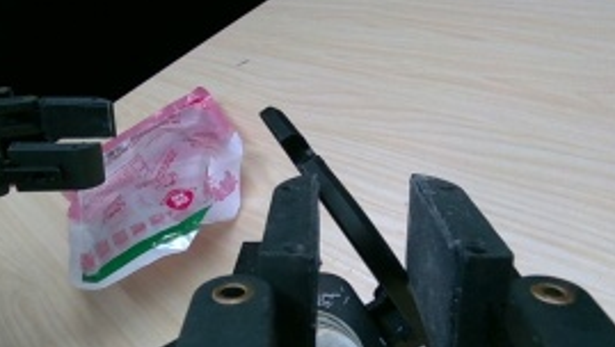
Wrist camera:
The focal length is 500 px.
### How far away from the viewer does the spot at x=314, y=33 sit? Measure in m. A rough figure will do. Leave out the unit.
0.57

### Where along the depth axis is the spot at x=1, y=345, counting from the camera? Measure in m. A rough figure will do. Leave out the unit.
0.34

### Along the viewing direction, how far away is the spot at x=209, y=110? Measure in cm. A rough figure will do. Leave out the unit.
46

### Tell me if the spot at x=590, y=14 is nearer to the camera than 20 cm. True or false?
False

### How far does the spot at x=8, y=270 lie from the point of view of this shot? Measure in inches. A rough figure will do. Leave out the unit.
16

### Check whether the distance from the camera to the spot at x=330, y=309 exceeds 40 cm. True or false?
False

